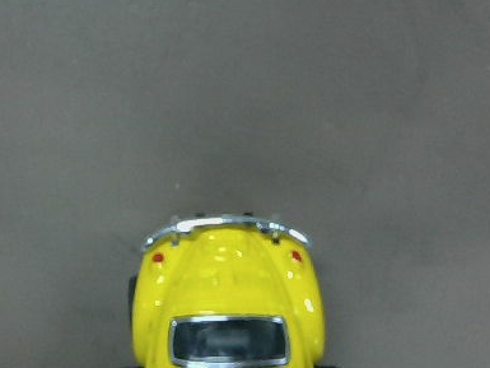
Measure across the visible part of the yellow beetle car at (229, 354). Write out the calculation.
Actual span ≈ 4.7 cm
Edges: (135, 354), (321, 354)
Span in the image = 321 − 135 = 186 px
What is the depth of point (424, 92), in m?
0.186
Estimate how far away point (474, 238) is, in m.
0.195
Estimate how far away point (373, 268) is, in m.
0.197
